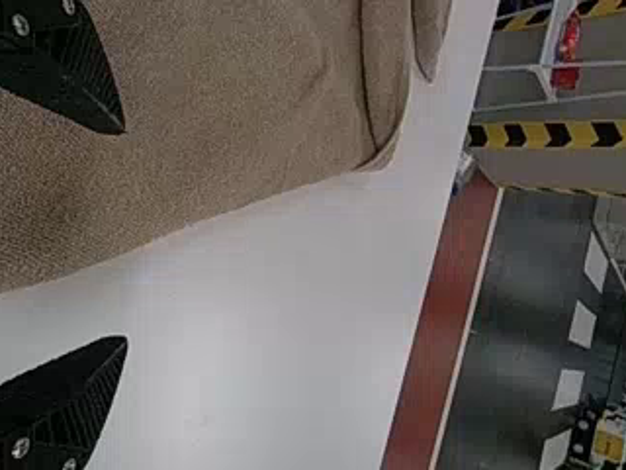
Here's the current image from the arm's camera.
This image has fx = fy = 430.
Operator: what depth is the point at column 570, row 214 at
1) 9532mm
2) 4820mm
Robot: 2)
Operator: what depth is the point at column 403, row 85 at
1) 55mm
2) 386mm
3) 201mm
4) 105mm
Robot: 2)
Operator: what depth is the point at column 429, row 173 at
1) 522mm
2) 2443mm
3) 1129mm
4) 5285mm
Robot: 1)
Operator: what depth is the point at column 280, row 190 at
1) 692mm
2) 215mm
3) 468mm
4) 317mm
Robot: 4)
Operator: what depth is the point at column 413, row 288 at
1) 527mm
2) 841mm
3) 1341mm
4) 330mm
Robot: 1)
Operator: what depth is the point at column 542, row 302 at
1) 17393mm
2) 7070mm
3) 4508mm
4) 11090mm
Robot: 3)
